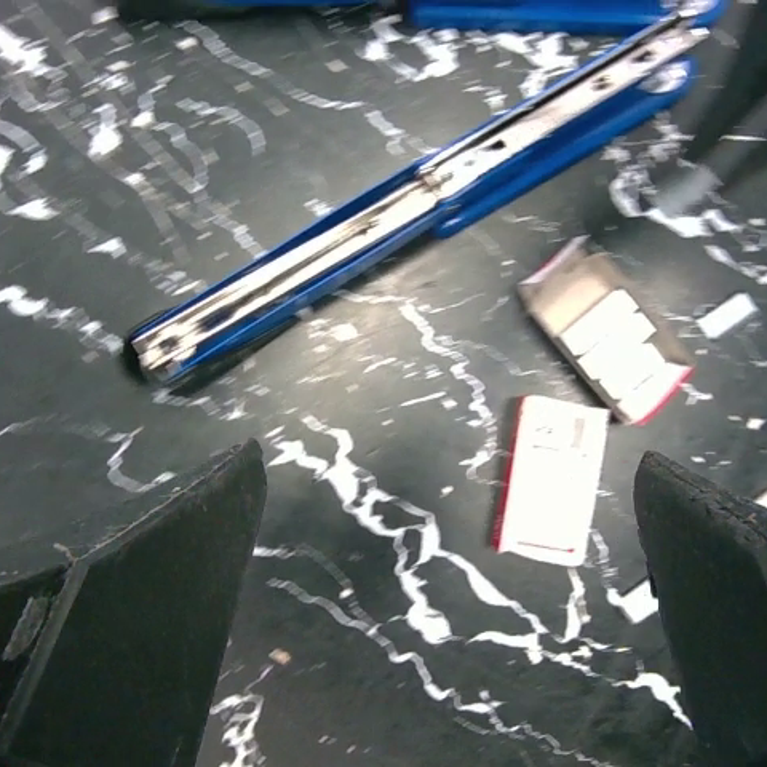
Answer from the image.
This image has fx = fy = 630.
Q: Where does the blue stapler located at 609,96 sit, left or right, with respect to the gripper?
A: right
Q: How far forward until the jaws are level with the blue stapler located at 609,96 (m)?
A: about 0.192 m
